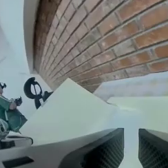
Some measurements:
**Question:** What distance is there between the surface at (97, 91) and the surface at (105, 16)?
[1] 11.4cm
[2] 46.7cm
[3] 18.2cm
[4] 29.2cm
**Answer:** [2] 46.7cm

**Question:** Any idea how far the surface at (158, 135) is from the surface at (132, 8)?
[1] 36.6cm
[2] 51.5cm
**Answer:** [1] 36.6cm

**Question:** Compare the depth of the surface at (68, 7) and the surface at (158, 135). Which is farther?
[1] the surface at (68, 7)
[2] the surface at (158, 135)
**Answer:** [1] the surface at (68, 7)

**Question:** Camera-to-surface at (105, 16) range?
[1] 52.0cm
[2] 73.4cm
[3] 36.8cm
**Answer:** [3] 36.8cm

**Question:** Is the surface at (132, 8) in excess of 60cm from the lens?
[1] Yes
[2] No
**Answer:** [2] No

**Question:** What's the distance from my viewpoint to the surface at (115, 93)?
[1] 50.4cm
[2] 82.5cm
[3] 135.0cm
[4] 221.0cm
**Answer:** [1] 50.4cm

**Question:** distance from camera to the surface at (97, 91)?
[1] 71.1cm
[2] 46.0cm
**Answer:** [1] 71.1cm

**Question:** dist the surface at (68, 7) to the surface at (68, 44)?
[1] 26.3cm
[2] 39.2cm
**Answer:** [1] 26.3cm

